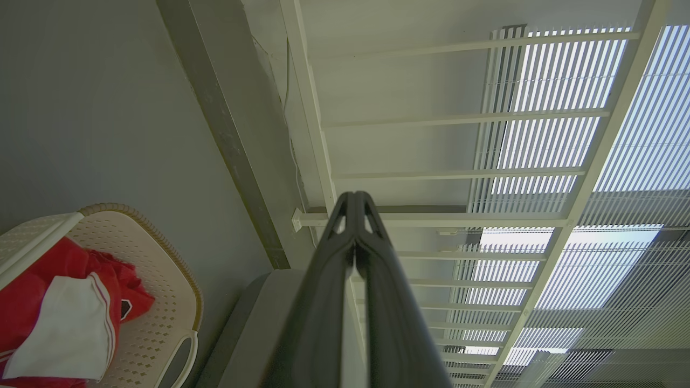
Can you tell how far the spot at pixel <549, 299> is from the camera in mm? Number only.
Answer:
1285
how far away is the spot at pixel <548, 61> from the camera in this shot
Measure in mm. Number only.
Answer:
745
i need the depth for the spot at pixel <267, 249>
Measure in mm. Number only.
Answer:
923
